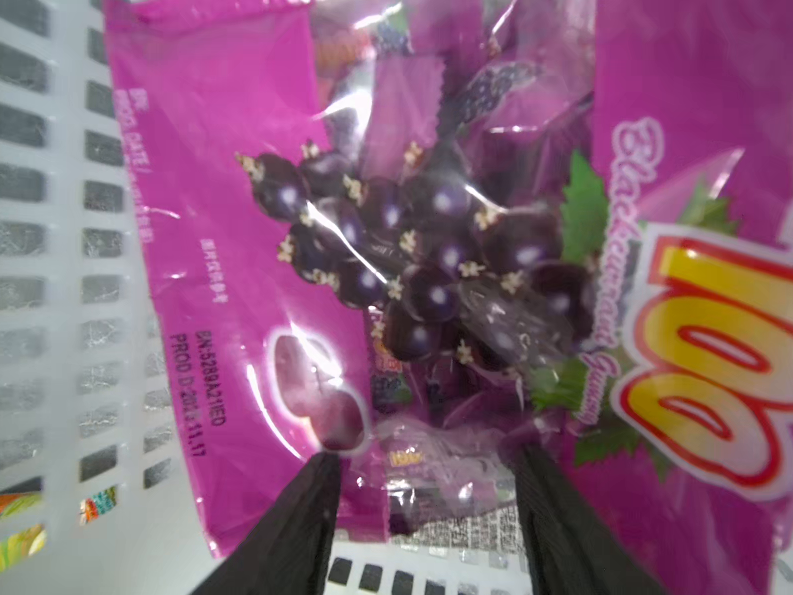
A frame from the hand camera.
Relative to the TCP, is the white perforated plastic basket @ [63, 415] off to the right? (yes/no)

No.

